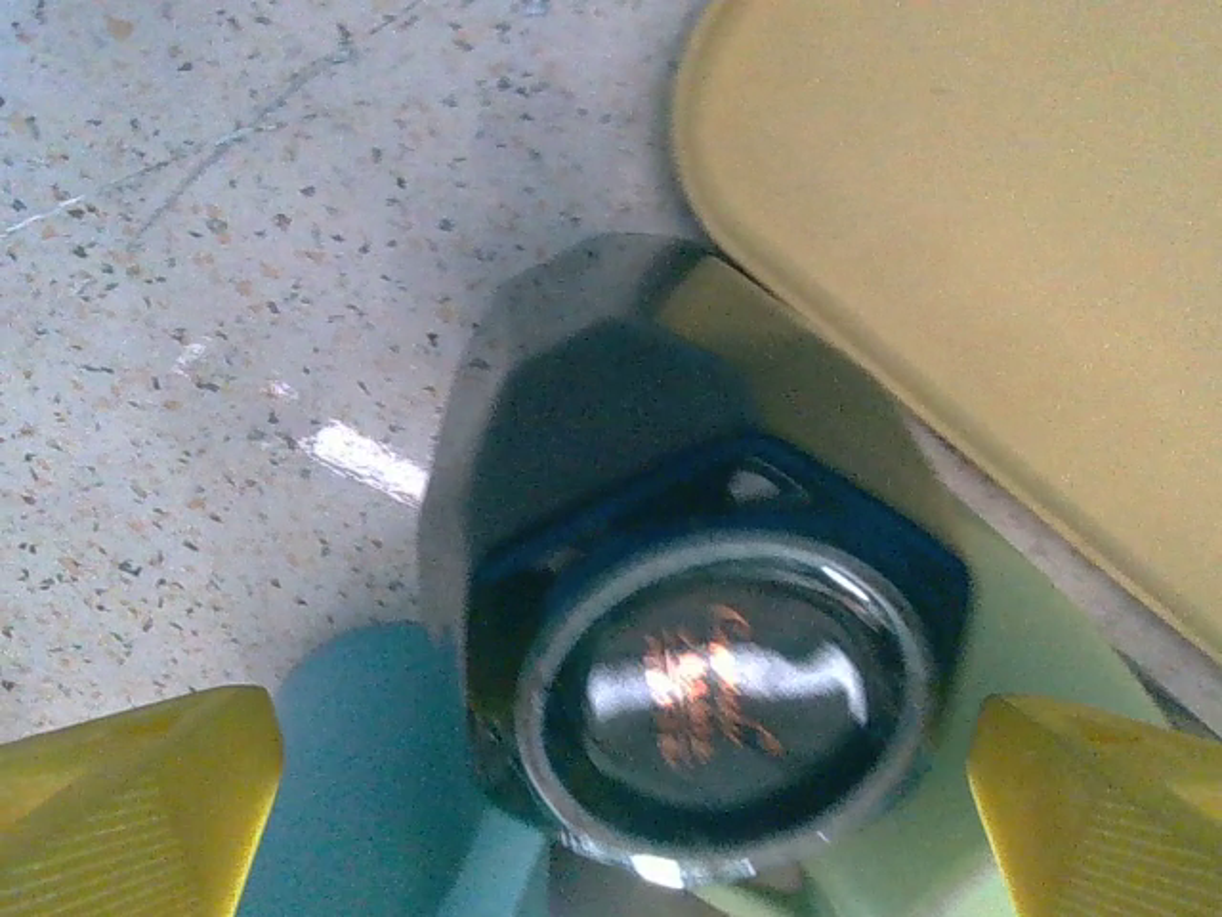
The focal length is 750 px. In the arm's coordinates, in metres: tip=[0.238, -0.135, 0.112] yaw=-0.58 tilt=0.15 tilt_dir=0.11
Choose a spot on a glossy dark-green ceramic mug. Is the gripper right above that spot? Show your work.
Glossy dark-green ceramic mug: pixel (707, 669)
Spot straight below the gripper: (621, 730)
Offset right in the picture ≈ 0.008 m
Offset up in the picture ≈ 0.016 m
Picture right, in the arm's axes = (cos(yaw), sin(yaw)) = (cos(-0.58), sin(-0.58)) = (0.836, -0.548)
Picture up, in the arm's axes = (-sin(yaw), cos(yaw)) = (0.548, 0.836)
Move = offset right · picture right + offset up · picture up = 0.008 · (0.836, -0.548) + 0.016 · (0.548, 0.836) = (0.015, 0.009) m
Target = tip + move = (0.238, -0.135) + (0.015, 0.009) = (0.253, -0.126) m
Distance to move = √(0.015² + 0.009²) = 0.017 m
Lined up (within 0.02 m)? 0.017 < 0.02, so yes
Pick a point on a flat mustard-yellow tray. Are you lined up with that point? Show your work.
Flat mustard-yellow tray: pixel (993, 247)
Spot straight below the gripper: (621, 730)
Offset right in the picture ≈ 0.099 m
Offset up in the picture ≈ 0.048 m
Picture right, in the arm's axes = (cos(yaw), sin(yaw)) = (cos(-0.58), sin(-0.58)) = (0.836, -0.548)
Picture up, in the arm's axes = (-sin(yaw), cos(yaw)) = (0.548, 0.836)
Move = offset right · picture right + offset up · picture up = 0.099 · (0.836, -0.548) + 0.048 · (0.548, 0.836) = (0.109, -0.014) m
Target = tip + move = (0.238, -0.135) + (0.109, -0.014) = (0.347, -0.149) m
Distance to move = √(0.109² + (-0.014)²) = 0.110 m
Lined up (within 0.02 m)? 0.110 ≥ 0.02, so no
